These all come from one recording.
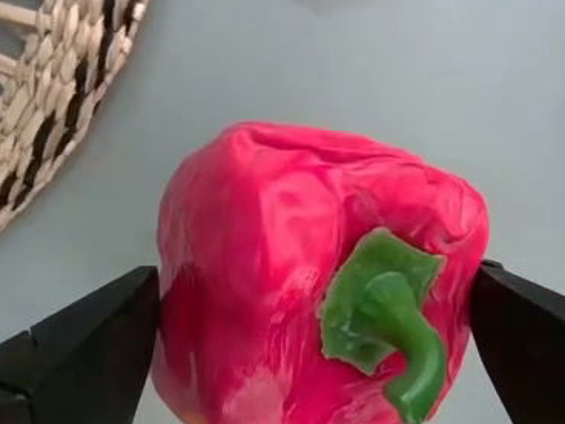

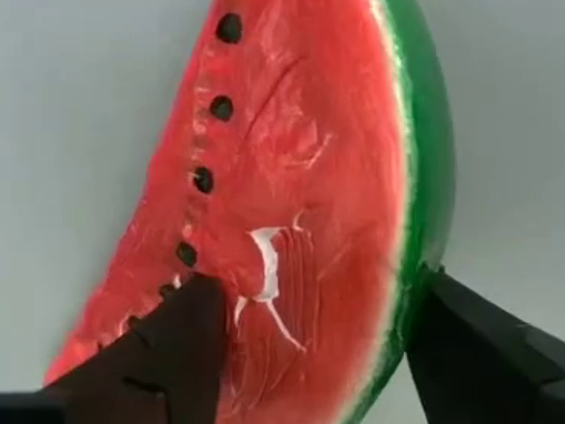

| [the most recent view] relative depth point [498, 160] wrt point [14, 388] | -67 mm |
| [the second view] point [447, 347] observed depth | 82 mm |
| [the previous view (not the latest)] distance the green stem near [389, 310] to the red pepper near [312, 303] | 14 mm |
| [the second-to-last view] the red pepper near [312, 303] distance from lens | 85 mm |
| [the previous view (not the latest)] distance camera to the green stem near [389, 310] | 87 mm |
